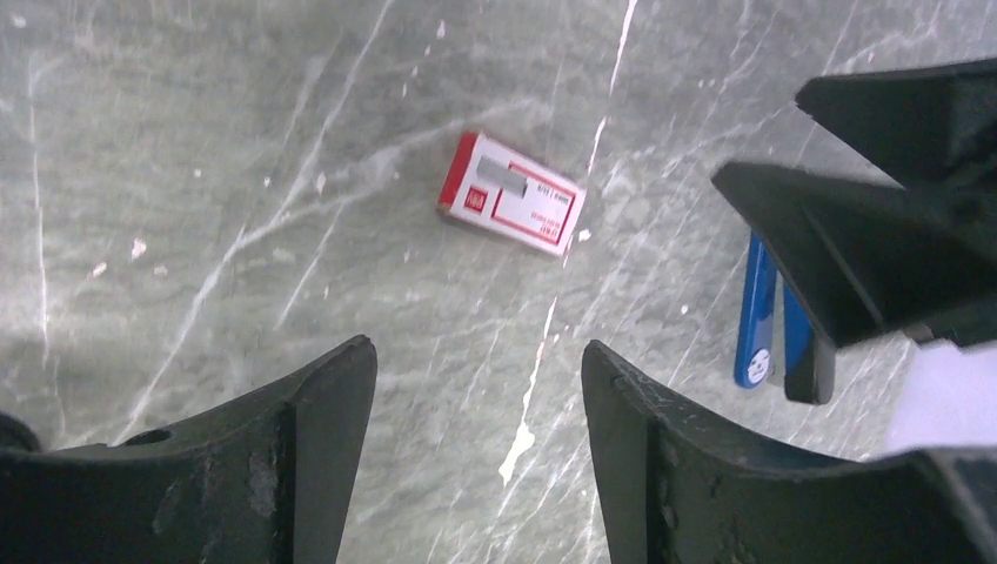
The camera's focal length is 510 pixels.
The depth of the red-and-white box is 23.3cm.
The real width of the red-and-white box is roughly 3.6cm.
